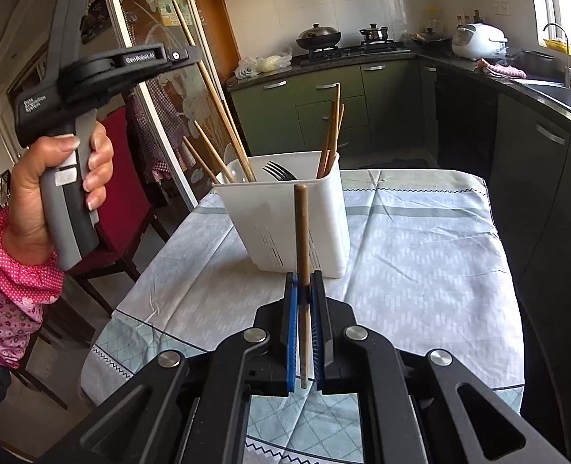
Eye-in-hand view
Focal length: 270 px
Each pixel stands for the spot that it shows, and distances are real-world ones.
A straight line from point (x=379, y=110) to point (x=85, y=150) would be 1822 mm long.
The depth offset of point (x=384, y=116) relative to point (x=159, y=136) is 735 mm.
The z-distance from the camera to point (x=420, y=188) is 447 mm.
